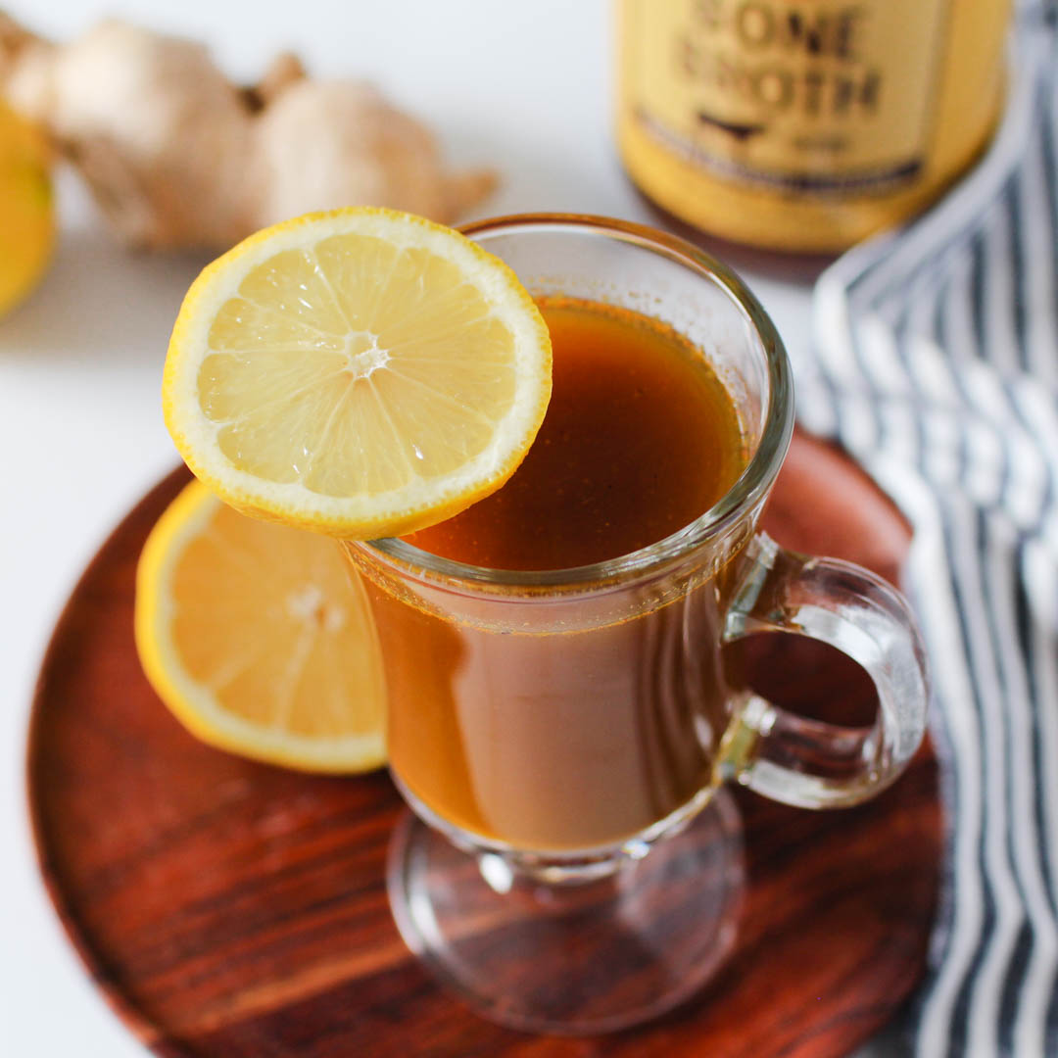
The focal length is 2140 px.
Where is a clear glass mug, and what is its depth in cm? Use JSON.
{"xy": [618, 697], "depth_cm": 36.3}
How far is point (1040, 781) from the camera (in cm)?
44.1
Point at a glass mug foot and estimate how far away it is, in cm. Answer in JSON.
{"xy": [571, 923], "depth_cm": 44.1}
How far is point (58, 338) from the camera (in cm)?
56.0
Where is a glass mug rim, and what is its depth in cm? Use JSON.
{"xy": [709, 517], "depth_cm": 32.9}
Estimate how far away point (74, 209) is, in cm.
58.7
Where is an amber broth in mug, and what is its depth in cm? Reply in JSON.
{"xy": [590, 683], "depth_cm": 35.6}
